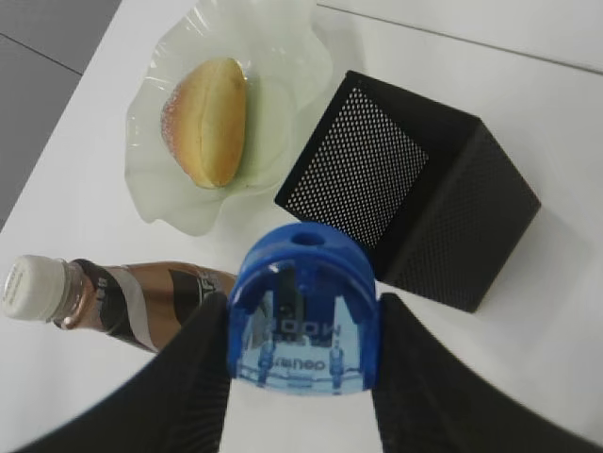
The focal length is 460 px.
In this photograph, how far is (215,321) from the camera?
0.10 meters

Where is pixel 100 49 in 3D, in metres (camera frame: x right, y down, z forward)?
(-0.282, -0.221, 0.648)

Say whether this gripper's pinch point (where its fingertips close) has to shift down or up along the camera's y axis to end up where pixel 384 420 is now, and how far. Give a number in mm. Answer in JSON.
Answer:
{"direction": "down", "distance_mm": 20}

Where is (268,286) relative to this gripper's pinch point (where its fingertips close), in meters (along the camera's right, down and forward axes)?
(-0.006, -0.008, -0.020)

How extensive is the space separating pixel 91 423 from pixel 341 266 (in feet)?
0.18

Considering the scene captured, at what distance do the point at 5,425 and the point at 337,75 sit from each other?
546 millimetres

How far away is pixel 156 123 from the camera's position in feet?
1.43

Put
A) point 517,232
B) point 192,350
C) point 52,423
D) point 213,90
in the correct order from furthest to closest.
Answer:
point 52,423 > point 213,90 > point 517,232 > point 192,350

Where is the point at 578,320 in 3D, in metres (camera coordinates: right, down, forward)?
(0.133, 0.054, 0.226)

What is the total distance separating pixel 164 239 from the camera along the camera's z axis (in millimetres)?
447

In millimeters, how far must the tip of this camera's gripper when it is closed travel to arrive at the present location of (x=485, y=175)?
113

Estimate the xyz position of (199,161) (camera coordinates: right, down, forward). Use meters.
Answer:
(-0.081, -0.036, 0.358)

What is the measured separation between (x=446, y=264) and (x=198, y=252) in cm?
25.8

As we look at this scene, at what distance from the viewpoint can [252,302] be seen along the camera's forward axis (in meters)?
0.10

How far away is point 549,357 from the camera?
22.9 centimetres

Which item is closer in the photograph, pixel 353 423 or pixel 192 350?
pixel 192 350

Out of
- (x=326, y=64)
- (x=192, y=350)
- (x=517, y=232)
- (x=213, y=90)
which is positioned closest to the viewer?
(x=192, y=350)

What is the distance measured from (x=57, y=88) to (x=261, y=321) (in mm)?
1110

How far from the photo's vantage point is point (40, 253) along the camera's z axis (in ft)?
1.97

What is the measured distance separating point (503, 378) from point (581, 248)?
77 millimetres

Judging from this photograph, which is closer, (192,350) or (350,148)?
(192,350)

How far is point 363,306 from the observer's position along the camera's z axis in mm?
101

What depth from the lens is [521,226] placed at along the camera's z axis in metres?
0.25

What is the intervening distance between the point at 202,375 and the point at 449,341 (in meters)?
0.21

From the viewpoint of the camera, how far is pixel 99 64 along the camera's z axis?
63.8 centimetres

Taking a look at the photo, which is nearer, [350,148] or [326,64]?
[350,148]

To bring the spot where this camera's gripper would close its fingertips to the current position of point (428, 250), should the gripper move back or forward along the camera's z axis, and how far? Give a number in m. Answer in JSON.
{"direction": "forward", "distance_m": 0.068}
